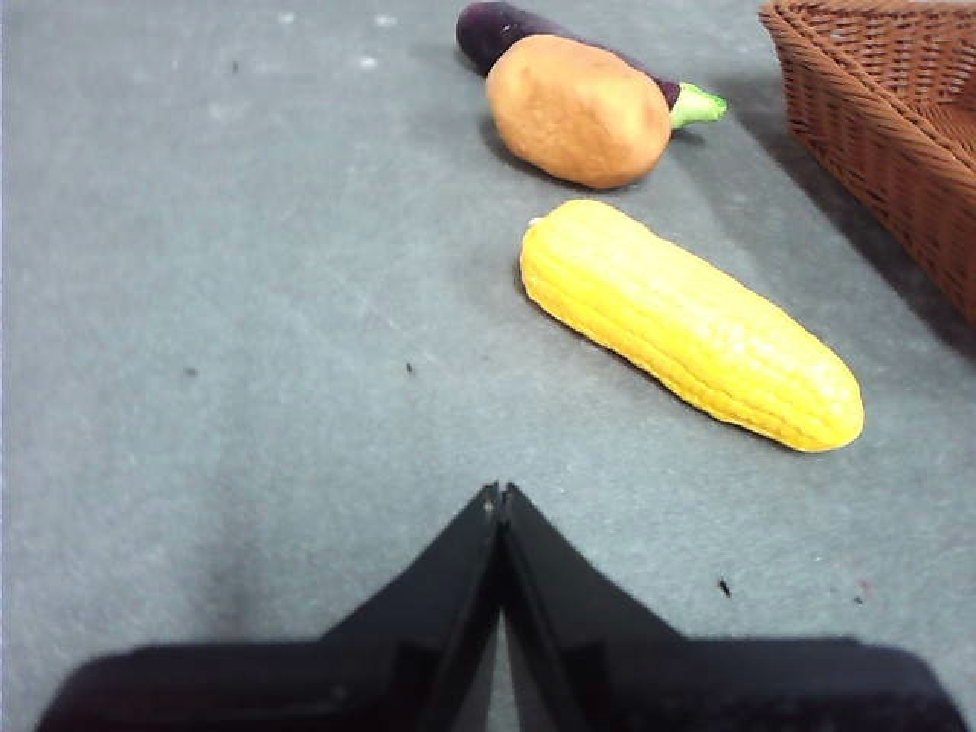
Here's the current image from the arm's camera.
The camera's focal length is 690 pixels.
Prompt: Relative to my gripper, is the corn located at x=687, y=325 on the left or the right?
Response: right

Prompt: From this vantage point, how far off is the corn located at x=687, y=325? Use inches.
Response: approximately 9.2 inches

